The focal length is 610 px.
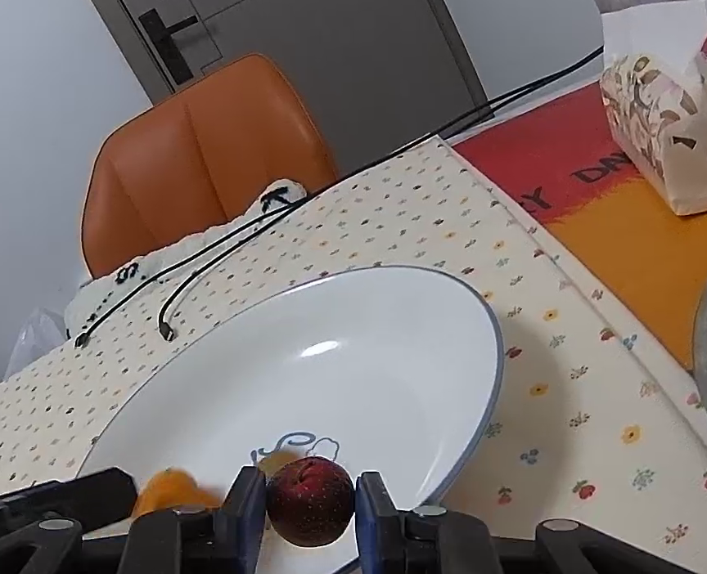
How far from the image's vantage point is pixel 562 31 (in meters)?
1.13

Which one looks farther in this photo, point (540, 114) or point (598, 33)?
point (598, 33)

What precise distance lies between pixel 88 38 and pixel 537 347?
1692 mm

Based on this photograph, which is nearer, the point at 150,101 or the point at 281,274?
the point at 281,274

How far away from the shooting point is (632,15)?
340mm

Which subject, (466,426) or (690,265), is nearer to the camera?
(466,426)

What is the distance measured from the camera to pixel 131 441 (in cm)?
29.1

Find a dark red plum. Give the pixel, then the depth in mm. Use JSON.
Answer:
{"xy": [309, 500], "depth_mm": 123}

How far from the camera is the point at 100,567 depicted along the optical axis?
0.262 ft

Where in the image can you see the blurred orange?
(171,491)

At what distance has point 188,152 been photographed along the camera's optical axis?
0.95 metres

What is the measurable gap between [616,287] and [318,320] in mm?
151

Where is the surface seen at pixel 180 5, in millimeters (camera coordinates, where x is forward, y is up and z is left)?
(1542, 801, 470)

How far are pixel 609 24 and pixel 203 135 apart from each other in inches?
27.89

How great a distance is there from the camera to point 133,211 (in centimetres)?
97.2

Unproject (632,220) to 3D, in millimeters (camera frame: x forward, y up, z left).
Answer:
(317, 39, -157)

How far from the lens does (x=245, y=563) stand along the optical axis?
0.301 ft

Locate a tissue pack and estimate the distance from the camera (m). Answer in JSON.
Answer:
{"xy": [698, 125], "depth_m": 0.269}

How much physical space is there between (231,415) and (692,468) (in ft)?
0.73

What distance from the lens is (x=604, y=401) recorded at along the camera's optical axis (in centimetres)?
21.2
